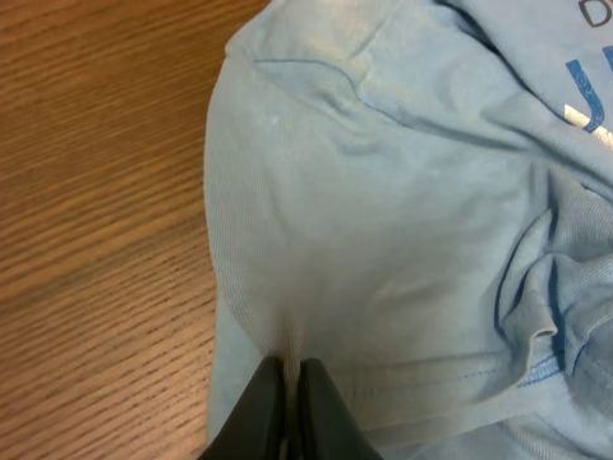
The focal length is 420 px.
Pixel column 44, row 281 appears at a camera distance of 16 cm.
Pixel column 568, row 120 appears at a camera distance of 17 cm.
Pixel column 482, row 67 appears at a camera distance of 18 cm.
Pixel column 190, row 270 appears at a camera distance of 17 cm.
